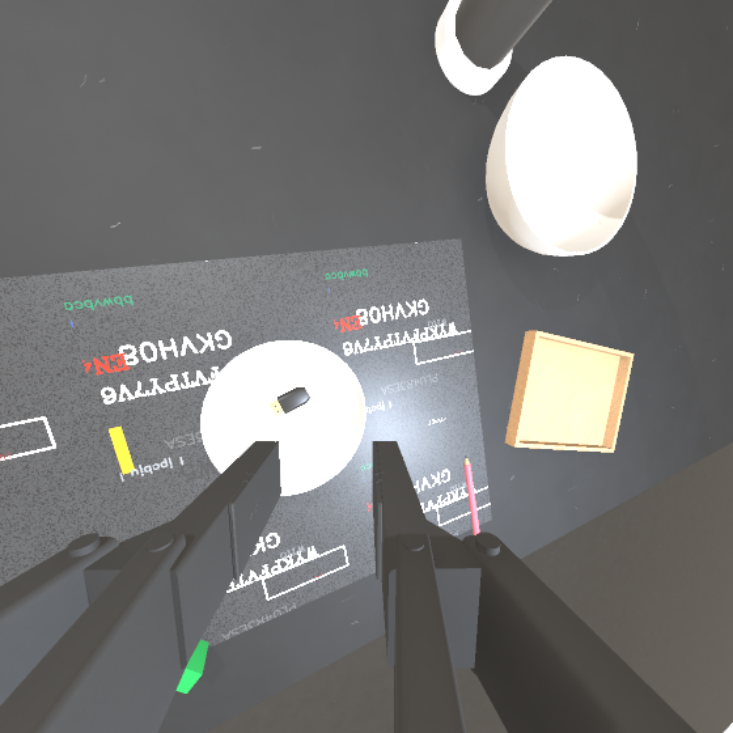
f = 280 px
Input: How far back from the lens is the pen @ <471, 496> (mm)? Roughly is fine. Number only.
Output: 377
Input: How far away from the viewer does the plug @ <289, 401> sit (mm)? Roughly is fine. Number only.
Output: 284
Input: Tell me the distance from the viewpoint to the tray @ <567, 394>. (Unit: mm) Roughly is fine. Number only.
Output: 425
